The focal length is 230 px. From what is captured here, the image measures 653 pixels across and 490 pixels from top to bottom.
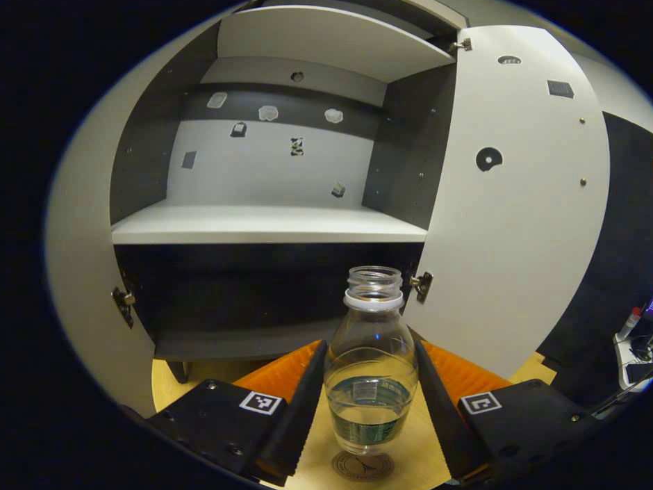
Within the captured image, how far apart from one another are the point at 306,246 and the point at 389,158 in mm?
291

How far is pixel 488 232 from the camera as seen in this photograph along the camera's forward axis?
0.219 metres

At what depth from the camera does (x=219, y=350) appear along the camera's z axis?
25.3cm

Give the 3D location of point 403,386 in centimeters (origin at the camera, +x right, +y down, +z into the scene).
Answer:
(4.0, 9.5, 9.9)

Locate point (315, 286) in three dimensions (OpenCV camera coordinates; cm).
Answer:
(-2.4, 9.4, 44.7)

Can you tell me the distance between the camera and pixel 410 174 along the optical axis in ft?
1.224

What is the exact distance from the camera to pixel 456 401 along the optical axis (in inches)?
2.36

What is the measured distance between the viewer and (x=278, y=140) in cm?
42.7

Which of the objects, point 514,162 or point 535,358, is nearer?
point 514,162

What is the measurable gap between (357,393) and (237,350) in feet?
0.740

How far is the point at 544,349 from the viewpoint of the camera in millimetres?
311

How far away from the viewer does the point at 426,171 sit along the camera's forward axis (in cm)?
33.2

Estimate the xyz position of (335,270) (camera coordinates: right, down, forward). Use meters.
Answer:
(0.021, 0.068, 0.525)

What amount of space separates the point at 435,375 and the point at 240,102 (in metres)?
0.571

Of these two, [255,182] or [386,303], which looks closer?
[386,303]

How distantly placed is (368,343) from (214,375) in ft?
1.220

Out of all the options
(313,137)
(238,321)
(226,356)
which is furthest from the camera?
(313,137)

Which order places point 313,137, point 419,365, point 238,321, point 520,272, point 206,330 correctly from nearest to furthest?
point 419,365 < point 520,272 < point 206,330 < point 238,321 < point 313,137

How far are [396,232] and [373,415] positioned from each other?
0.811 feet

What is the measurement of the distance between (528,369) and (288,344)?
0.561 metres

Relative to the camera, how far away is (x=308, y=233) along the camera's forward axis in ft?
0.794

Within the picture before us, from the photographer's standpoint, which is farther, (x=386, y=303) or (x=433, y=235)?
(x=433, y=235)

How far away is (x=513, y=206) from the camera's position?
0.185 metres
